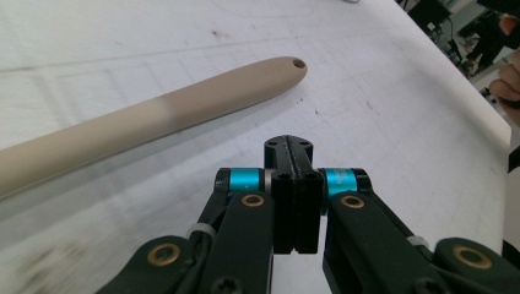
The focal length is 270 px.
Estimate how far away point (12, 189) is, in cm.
8.2
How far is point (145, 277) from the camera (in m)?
0.049
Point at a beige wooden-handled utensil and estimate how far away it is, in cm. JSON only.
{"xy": [49, 156], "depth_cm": 8.5}
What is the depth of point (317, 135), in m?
0.180
